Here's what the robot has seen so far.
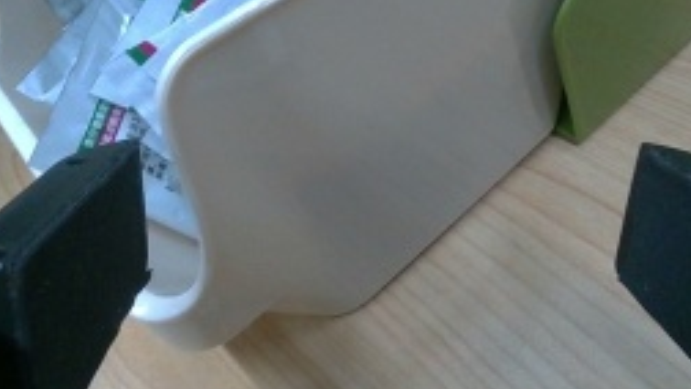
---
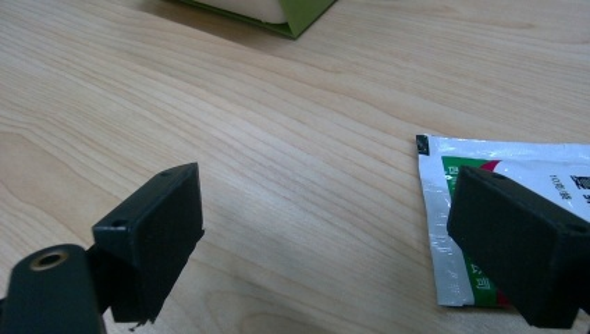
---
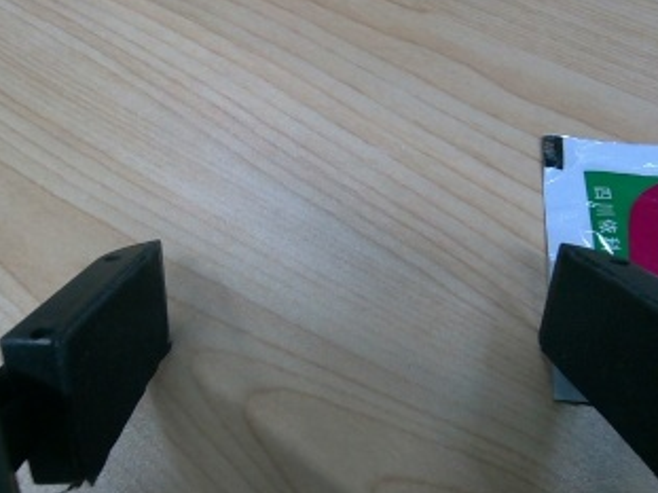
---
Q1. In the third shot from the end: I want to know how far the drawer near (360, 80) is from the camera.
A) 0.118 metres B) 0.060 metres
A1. A) 0.118 metres

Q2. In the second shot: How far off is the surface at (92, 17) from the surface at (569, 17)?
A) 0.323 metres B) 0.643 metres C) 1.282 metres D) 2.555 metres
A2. A) 0.323 metres

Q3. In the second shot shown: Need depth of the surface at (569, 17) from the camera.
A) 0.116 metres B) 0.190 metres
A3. B) 0.190 metres

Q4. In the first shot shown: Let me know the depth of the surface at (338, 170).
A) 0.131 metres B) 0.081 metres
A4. A) 0.131 metres

